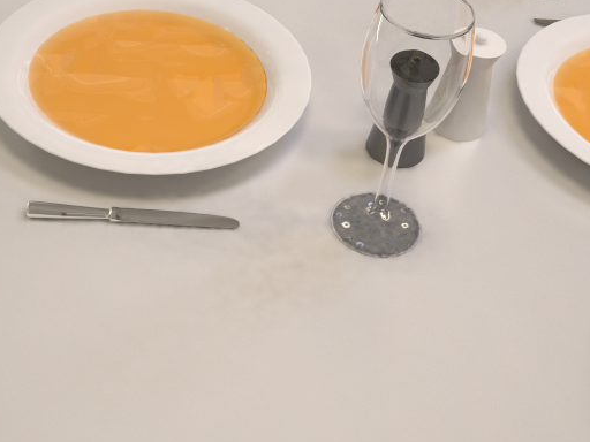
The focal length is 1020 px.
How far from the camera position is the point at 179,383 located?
0.78 m

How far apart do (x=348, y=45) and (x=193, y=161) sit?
0.98ft

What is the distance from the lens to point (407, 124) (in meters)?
0.80

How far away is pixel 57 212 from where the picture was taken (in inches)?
34.8

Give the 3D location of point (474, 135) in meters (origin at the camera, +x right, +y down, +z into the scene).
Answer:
(0.18, -0.09, 1.03)

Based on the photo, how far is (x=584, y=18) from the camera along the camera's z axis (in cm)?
117

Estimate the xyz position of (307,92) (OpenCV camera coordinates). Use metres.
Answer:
(0.01, -0.13, 1.01)

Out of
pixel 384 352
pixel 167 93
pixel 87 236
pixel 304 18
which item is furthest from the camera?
pixel 304 18

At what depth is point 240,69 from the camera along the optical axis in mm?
1044

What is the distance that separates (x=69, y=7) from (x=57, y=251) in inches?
12.8

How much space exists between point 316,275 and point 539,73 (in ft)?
1.23

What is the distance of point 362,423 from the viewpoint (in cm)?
77

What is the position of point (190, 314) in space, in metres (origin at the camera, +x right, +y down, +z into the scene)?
(-0.08, 0.08, 0.83)

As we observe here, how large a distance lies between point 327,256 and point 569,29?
1.48ft

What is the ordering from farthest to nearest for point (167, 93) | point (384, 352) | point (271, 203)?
point (167, 93), point (271, 203), point (384, 352)

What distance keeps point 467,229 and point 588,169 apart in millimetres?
169

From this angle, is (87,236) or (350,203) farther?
(350,203)

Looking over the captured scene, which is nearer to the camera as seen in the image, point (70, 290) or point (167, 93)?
point (70, 290)

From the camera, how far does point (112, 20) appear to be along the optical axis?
3.54ft

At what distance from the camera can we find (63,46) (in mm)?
1036

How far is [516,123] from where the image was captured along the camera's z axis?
3.49 feet

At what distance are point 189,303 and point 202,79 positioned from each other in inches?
11.0
